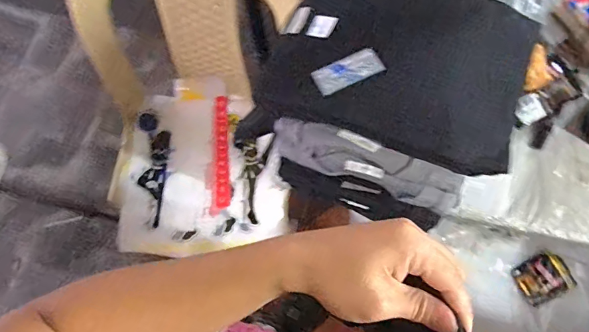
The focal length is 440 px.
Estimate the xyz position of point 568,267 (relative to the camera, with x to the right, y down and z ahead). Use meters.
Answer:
(0.550, 0.205, 0.878)

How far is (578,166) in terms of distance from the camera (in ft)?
2.105

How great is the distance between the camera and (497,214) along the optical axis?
2.026 ft

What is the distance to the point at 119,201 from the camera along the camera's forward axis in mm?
974

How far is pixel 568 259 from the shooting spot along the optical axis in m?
0.874

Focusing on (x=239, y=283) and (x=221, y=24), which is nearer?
(x=239, y=283)

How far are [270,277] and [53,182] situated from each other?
147.0 centimetres

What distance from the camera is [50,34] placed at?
5.804 ft

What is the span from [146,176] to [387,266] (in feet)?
2.696

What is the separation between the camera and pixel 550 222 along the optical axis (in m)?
0.602

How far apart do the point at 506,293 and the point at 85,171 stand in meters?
1.405

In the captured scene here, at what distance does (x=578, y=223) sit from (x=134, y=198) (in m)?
0.825

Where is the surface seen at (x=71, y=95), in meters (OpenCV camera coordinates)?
(-0.757, -0.239, 1.479)

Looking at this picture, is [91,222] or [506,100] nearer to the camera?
[506,100]

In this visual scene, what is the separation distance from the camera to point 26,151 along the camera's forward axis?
1434 millimetres

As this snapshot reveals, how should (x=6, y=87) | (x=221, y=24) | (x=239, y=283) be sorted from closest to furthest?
(x=239, y=283) → (x=221, y=24) → (x=6, y=87)

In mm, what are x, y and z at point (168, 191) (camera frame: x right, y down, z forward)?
(-284, 58, 985)

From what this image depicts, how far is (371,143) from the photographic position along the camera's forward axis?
47.2 centimetres

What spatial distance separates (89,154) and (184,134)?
74.2 centimetres

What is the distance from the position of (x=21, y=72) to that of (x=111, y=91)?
3.553 feet

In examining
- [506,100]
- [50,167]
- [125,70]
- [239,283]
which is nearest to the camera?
[239,283]

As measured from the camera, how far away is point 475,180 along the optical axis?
62.4 cm
